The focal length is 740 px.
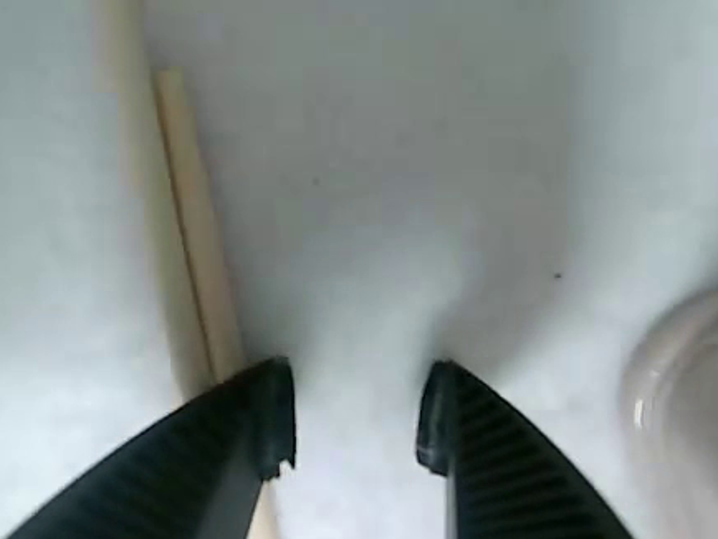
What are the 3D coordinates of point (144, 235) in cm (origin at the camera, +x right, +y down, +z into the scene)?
(-3.2, -0.5, 11.1)

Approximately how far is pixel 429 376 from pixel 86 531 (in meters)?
0.058

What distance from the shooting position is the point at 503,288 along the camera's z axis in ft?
0.391

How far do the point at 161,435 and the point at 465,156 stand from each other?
0.195 feet

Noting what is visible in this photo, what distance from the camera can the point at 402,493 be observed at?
0.434 feet

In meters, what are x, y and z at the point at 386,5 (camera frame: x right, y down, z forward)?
(0.004, -0.036, 0.102)

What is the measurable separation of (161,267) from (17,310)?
2.4 cm

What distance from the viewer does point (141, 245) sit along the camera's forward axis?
112mm

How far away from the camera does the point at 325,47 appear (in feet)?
0.340

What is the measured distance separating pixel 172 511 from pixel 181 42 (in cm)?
6.2

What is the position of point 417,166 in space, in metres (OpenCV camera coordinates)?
(0.009, -0.015, 0.111)

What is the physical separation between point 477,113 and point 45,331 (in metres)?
0.074

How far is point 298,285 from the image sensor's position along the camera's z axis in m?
0.116

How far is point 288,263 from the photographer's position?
0.115 metres

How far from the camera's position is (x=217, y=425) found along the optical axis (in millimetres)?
106

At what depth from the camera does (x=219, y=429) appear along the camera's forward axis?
106 mm

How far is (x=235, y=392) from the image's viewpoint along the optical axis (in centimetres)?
11.5
